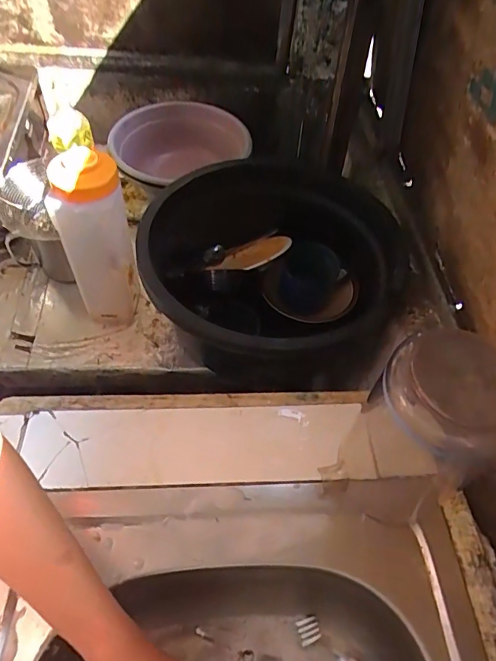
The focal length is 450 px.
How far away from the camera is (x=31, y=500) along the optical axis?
1.180 feet

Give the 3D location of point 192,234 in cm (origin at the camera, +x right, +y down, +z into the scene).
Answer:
(-11.6, -19.9, 93.6)

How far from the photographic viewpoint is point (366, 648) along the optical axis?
488mm

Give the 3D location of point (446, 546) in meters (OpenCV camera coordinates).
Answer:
(0.207, 0.225, 0.467)

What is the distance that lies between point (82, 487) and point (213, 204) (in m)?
0.612

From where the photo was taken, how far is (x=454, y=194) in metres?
0.655

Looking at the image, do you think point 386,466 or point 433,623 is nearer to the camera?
point 433,623

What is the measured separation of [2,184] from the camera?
2.752 ft

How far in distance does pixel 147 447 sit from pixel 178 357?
0.977 ft

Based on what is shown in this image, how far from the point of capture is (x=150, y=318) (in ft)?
2.834

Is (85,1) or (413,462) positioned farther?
(85,1)

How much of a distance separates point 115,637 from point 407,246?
73.3cm

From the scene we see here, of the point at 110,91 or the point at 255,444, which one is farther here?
the point at 110,91

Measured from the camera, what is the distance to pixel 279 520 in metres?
0.476

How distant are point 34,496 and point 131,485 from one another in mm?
138

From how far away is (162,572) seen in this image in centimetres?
44.4

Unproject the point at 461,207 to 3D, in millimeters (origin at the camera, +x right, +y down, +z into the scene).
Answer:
(302, -174, 635)

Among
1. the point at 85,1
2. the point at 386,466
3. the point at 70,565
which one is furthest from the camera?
the point at 85,1

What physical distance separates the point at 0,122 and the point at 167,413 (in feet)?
2.543

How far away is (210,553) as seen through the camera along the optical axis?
0.453 m

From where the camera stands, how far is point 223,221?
0.932m

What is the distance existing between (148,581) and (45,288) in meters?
0.624

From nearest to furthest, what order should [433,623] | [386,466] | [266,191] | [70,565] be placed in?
1. [70,565]
2. [433,623]
3. [386,466]
4. [266,191]
